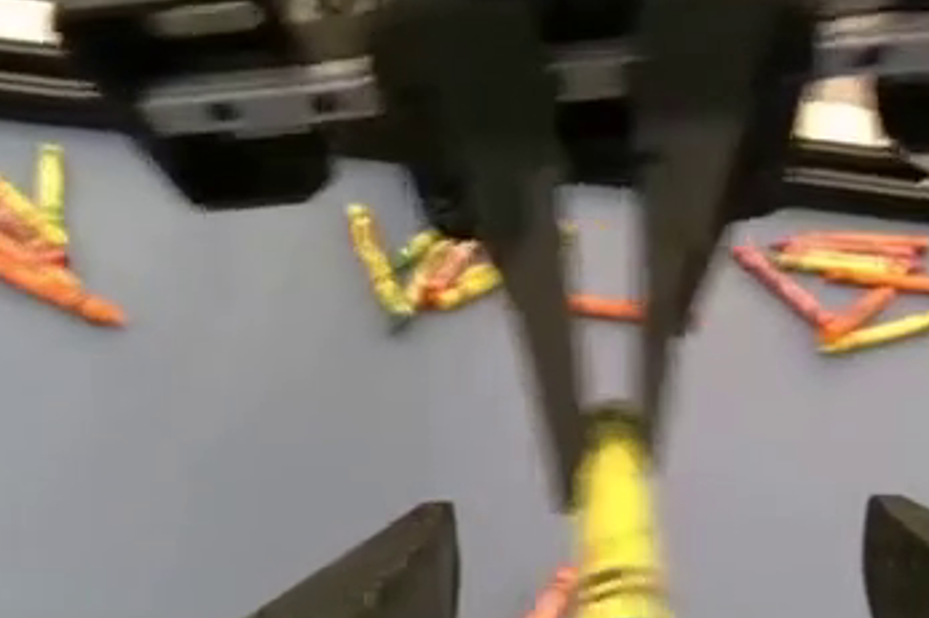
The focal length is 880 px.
To put the yellow crayon seen at (914, 325) where the orange crayon seen at (46, 282) is, should it go right or left in the photo? Answer: left
If the gripper moves 100 mm straight forward, do its fingertips overshoot the position level with the orange crayon seen at (46, 282)? Answer: No
